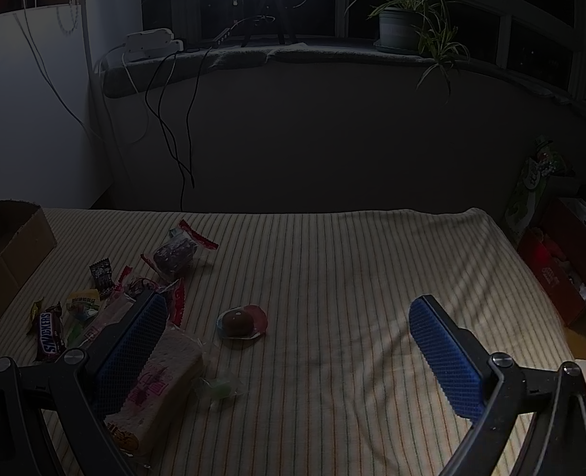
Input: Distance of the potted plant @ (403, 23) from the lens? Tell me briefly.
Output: Somewhere near 0.485m.
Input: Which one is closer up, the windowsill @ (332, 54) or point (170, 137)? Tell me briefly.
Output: The windowsill @ (332, 54) is closer to the camera.
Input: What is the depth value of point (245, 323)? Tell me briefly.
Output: Roughly 0.249m.
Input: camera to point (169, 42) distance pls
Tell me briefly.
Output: 0.550m, roughly.
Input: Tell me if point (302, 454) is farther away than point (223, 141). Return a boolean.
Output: False
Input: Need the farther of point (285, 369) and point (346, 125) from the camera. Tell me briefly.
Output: Point (346, 125), I'd say.
